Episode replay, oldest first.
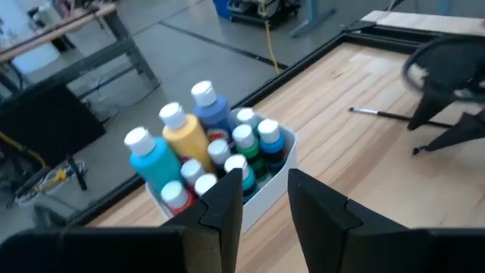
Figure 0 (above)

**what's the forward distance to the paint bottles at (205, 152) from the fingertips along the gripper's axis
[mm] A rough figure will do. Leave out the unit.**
211

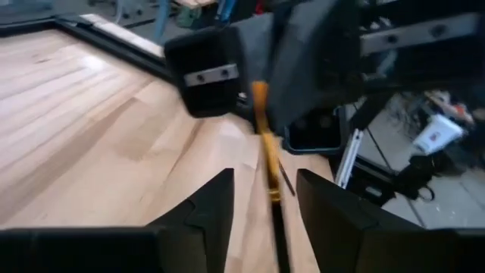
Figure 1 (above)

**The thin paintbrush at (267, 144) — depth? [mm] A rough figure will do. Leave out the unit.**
93

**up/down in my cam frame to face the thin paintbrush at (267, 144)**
up

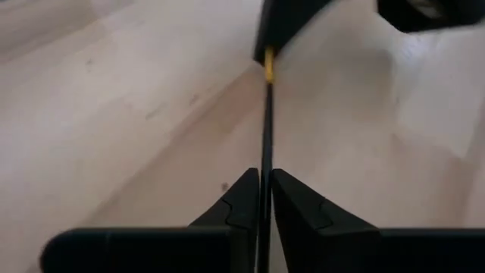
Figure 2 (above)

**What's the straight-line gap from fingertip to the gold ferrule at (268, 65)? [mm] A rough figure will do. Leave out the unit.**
68

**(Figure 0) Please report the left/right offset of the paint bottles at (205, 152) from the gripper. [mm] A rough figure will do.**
left 64

